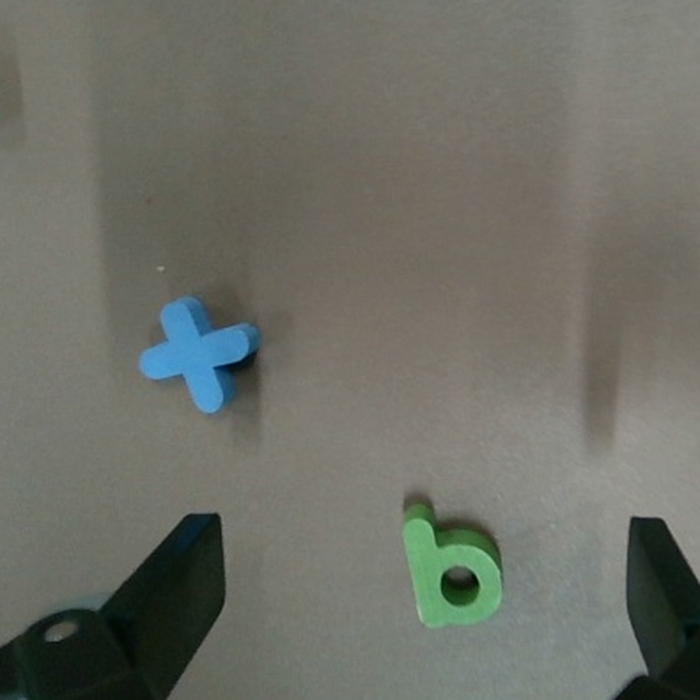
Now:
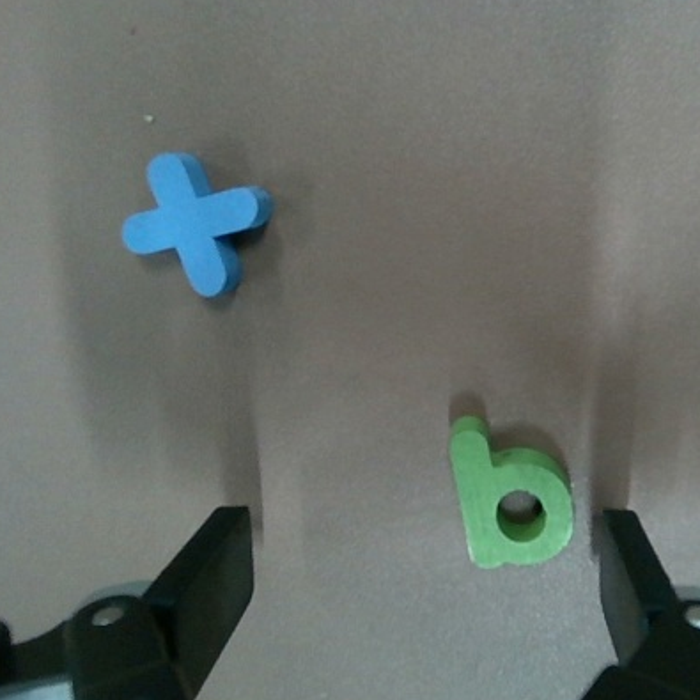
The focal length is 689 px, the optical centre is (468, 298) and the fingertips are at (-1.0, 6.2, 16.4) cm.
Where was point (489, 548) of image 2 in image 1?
[434, 611]
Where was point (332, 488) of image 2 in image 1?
[307, 560]
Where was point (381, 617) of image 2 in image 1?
[349, 664]
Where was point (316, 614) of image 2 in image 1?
[294, 662]
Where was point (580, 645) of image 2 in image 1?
[512, 688]
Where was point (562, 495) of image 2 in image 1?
[493, 569]
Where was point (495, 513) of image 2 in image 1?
[439, 583]
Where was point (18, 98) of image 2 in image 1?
[55, 253]
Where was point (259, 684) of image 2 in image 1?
out of view
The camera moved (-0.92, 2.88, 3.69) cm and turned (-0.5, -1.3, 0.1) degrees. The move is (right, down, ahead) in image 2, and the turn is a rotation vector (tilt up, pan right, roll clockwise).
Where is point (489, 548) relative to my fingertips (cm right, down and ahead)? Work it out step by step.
Match in image 1: (434, 611)
Lens distortion: small
Without the rotation = (434, 611) rotated by (0.5, 1.3, -0.1) degrees = (450, 604)
Shift in y = 604 - 548 = 56 px
Pixels from centre = 604 - 298 = 306 px
Depth = (focal length * move down - pixels from centre * move ahead) / shift = (689 * 2.88 - 306 * 3.69) / 56 = (1984.32 - 1129.14) / 56 = 855.18 / 56 = 15.3 cm
Right of the camera = (x - centre x) * depth / focal length = (489 - 468) * 15.3 / 689 = 0.5 cm
Down from the camera = (y - centre y) * depth / focal length = (548 - 298) * 15.3 / 689 = 5.6 cm
Offset = (right, down, depth) - fingertips = (0.5, 5.6, 15.3) - (-1.0, 6.2, 16.4) = (1.5, -0.6, -1.1) cm
Between the fingers? yes
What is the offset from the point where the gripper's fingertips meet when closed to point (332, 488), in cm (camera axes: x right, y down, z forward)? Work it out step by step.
Match in image 1: (307, 560)
Lens distortion: small
Without the rotation = (307, 560) rotated by (0.5, 1.3, -0.1) degrees = (324, 552)
Shift in y = 552 - 488 = 64 px
Pixels from centre = 552 - 298 = 254 px
Depth = (focal length * move down - pixels from centre * move ahead) / shift = (689 * 2.88 - 254 * 3.69) / 64 = (1984.32 - 937.26) / 64 = 1047.06 / 64 = 16.4 cm
Right of the camera = (x - centre x) * depth / focal length = (332 - 468) * 16.4 / 689 = -3.2 cm
Down from the camera = (y - centre y) * depth / focal length = (488 - 298) * 16.4 / 689 = 4.5 cm
Offset = (right, down, depth) - fingertips = (-3.2, 4.5, 16.4) - (-1.0, 6.2, 16.4) = (-2.2, -1.7, 0.0) cm
Between the fingers? maybe
